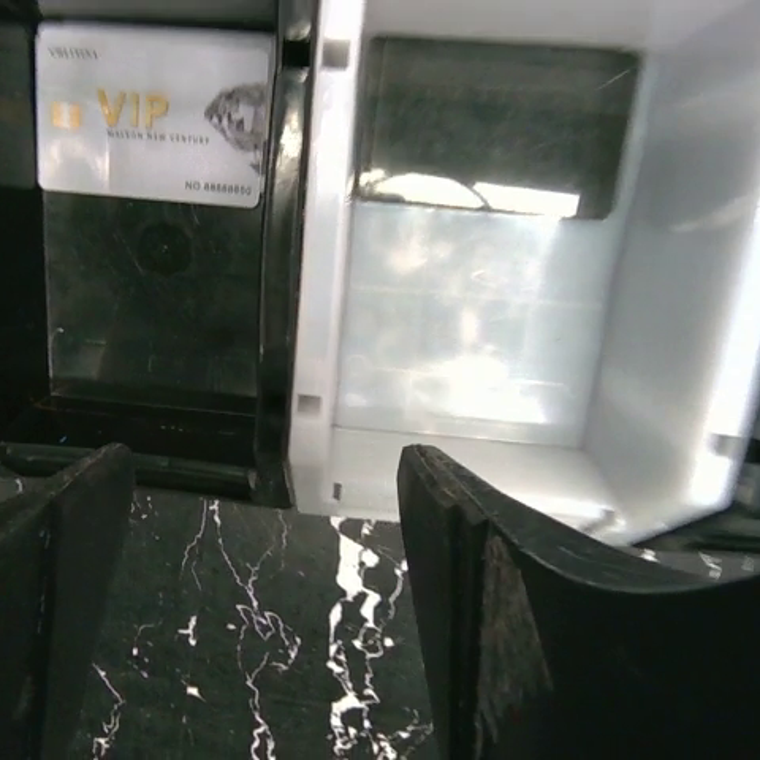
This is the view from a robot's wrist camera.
- Tell me the sideways distance I'd have to cover to line up with the silver VIP card at (151, 114). Roughly is fine.
- left by 0.04 m
- How far ahead along the tool axis is the silver VIP card at (151, 114) from the TCP? Roughly is fine.
- 0.14 m
